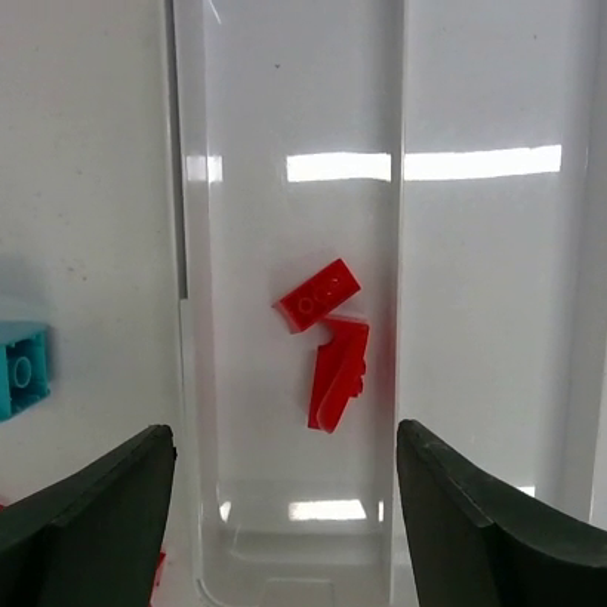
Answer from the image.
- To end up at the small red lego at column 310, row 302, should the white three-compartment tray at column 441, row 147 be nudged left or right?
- Left.
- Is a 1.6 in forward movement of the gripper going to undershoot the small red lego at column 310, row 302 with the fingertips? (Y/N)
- Y.
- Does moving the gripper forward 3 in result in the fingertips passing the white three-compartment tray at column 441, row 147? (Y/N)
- N.
